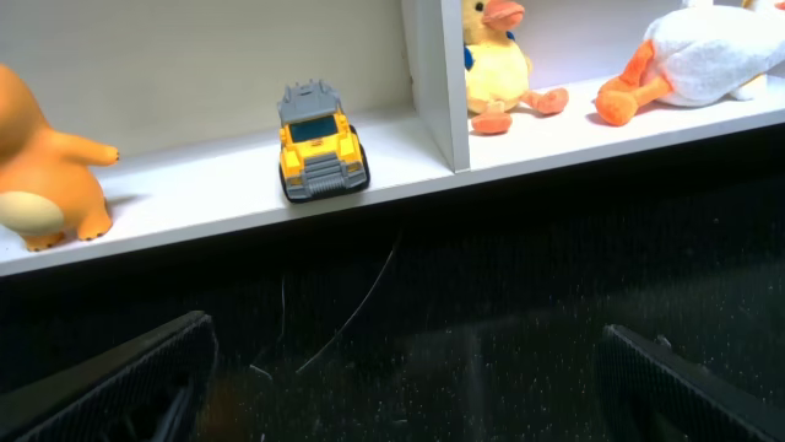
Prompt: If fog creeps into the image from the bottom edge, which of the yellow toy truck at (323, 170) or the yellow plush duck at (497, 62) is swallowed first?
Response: The yellow toy truck.

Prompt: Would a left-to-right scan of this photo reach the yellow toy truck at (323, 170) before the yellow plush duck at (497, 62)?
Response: Yes.

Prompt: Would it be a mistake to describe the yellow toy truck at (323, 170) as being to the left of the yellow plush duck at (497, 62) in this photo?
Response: No.

